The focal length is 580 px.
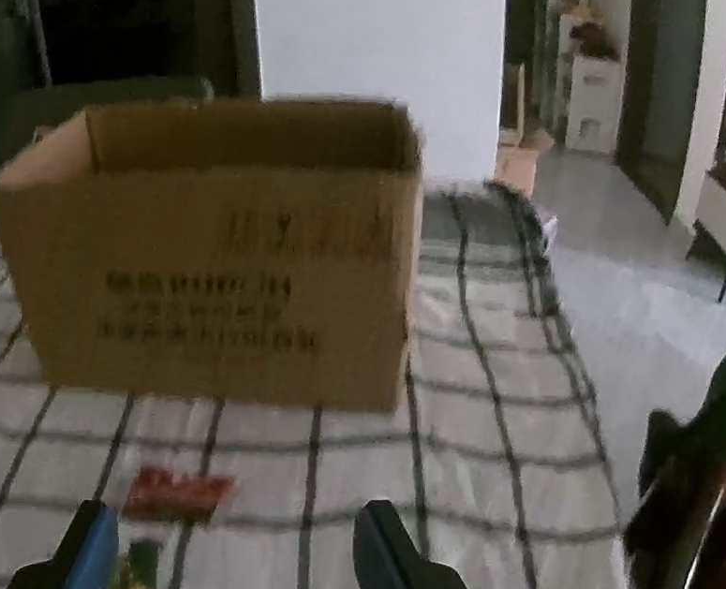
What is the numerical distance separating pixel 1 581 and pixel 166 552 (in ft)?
0.290

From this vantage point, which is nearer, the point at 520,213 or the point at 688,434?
the point at 688,434

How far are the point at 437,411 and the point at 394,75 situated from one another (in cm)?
117.5

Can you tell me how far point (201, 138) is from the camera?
39.4cm

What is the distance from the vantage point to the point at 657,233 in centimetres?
243.7

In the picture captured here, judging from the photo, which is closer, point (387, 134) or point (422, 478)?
point (422, 478)

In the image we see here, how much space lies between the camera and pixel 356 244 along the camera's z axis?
279mm

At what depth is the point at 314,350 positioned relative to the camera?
0.318 meters

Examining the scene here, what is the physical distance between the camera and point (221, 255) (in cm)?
28.3

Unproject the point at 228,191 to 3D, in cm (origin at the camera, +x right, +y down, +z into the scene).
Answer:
(-6.2, -4.9, 26.4)

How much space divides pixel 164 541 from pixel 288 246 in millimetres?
160

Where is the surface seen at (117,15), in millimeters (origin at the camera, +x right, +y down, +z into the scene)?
(-668, -846, 1450)

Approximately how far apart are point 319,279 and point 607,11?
3809 mm

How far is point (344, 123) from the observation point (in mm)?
389

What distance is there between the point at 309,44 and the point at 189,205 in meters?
1.199

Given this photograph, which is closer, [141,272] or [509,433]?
[141,272]

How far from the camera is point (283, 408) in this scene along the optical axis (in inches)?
13.57

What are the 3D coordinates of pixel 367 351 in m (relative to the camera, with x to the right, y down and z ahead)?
(0.003, 0.031, 0.317)

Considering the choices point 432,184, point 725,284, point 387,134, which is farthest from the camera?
point 725,284

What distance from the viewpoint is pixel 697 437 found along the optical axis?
14.88 inches

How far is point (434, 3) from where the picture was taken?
125.3 centimetres

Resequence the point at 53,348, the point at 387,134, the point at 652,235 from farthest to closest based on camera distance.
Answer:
the point at 652,235 > the point at 387,134 > the point at 53,348

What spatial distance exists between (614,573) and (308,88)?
132.9 cm
